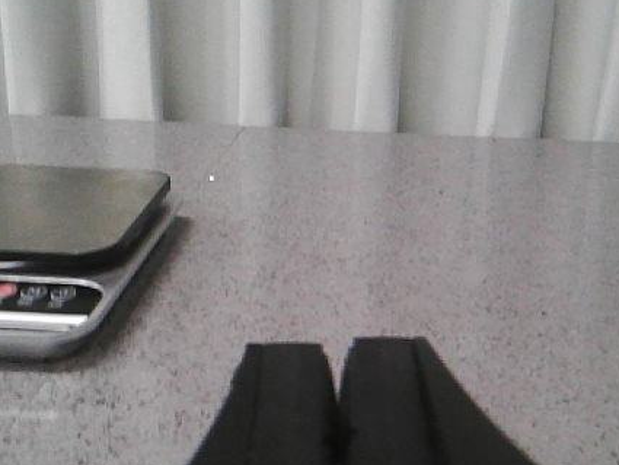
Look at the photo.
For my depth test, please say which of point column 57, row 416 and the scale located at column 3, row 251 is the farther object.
That would be the scale located at column 3, row 251.
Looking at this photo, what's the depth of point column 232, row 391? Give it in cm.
Around 9.6 centimetres.
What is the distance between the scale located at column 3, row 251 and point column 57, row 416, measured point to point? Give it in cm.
About 10.8 centimetres.
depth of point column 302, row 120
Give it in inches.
Close to 32.5 inches.
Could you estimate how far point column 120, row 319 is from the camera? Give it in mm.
Looks like 383 millimetres.
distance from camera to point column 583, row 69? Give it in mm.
770 millimetres or so.
